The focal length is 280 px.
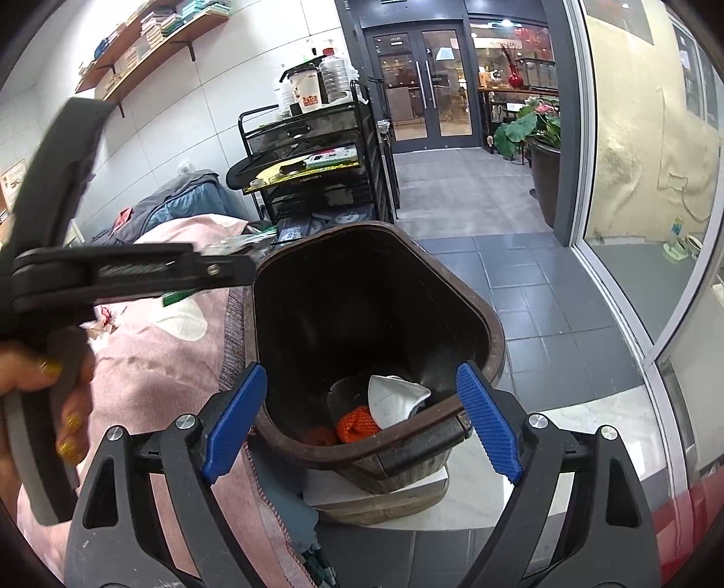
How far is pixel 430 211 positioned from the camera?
207.1cm

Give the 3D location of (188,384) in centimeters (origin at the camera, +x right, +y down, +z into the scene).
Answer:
(-13.6, 7.2, 17.9)

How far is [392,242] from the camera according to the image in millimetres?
359

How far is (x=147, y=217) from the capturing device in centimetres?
76.8

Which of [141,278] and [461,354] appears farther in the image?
[461,354]

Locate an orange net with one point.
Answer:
(358, 423)

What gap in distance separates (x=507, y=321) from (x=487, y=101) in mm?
3537

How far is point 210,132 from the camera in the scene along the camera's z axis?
1075mm

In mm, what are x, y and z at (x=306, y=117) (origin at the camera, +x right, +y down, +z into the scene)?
(-151, -462, 622)

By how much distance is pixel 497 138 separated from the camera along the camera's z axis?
1552 mm

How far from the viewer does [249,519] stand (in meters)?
0.127

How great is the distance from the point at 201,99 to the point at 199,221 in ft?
3.618

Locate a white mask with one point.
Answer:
(394, 398)

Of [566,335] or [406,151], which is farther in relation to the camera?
[406,151]

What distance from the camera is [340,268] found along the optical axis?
1.342ft

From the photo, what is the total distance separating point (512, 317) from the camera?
0.979 meters

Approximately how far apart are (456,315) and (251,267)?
191mm

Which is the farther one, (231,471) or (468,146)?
(468,146)

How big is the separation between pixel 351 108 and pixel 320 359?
59.7 cm
